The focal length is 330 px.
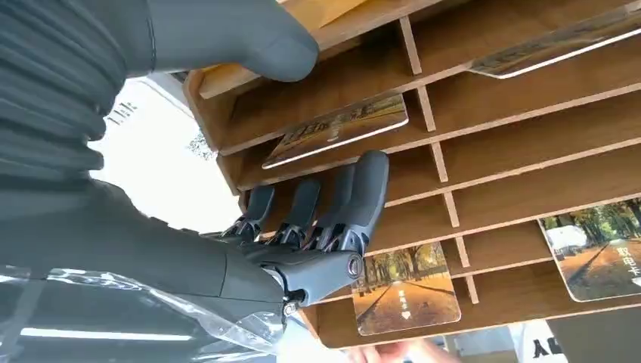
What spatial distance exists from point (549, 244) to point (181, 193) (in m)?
0.251

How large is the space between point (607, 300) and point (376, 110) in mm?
152

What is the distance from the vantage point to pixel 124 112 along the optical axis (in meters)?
0.205

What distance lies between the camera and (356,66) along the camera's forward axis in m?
0.163

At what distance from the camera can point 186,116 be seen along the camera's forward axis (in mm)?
209

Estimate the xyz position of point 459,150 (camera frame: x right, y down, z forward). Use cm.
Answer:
(7.0, -1.7, 16.5)

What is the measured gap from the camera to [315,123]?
0.146 metres

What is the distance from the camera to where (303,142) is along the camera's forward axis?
0.130 m

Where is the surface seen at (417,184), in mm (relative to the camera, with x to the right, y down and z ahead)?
(47, 0, 160)

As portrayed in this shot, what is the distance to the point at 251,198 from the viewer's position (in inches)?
6.84

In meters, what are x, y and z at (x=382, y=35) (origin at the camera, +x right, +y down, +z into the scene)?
(0.032, -0.077, 0.170)

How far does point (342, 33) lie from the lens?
0.433 feet

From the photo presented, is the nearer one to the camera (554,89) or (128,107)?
(554,89)

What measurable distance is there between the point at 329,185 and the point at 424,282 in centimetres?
7.3

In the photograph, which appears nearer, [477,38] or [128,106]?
[477,38]

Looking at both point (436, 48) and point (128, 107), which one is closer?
point (436, 48)

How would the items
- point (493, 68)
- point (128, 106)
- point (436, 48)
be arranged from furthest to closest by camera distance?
point (128, 106), point (436, 48), point (493, 68)

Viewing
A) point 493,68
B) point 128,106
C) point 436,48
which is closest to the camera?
point 493,68

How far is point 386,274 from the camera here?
0.184 m

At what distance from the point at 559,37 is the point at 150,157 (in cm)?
24.2

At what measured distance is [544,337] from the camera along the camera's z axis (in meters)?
0.664

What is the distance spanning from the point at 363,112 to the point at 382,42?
59mm

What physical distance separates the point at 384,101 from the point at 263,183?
0.236ft
